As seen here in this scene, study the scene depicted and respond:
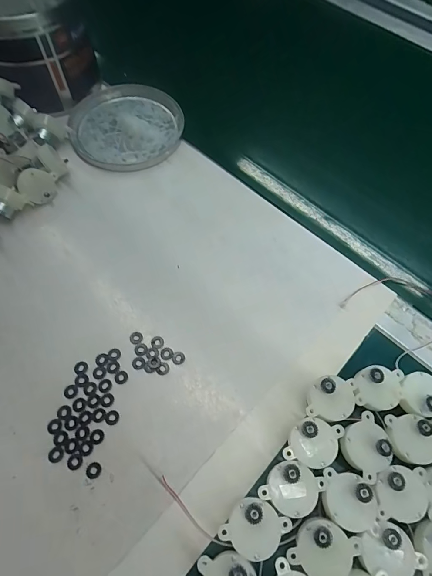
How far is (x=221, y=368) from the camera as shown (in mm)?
278

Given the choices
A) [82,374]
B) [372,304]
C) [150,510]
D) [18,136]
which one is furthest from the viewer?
[18,136]

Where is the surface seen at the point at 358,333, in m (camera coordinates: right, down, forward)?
(0.125, 0.040, 0.294)

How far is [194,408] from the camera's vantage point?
0.860ft

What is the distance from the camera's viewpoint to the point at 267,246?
326 mm

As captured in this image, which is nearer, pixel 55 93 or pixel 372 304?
pixel 372 304

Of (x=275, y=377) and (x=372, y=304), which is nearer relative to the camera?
(x=275, y=377)

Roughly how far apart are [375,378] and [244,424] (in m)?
0.104

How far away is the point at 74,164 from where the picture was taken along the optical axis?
1.207 ft

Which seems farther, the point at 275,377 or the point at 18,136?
the point at 18,136

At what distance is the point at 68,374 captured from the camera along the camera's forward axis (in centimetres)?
26.9

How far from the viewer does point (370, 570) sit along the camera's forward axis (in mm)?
200

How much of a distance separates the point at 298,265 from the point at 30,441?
263 mm

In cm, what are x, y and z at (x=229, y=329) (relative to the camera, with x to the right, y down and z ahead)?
(1.2, 3.5, 28.8)

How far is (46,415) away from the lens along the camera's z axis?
25.4 cm

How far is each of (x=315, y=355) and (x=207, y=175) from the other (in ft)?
0.715

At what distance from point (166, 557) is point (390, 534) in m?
0.143

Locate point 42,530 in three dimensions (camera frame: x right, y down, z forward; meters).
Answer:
(-0.115, 0.160, 0.220)

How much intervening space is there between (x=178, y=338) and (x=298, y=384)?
105mm

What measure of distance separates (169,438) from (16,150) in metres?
0.313

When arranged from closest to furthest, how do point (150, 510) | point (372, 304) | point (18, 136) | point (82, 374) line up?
point (150, 510) < point (82, 374) < point (372, 304) < point (18, 136)

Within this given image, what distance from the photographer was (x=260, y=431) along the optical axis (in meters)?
0.255

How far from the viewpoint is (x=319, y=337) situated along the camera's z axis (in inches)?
11.40
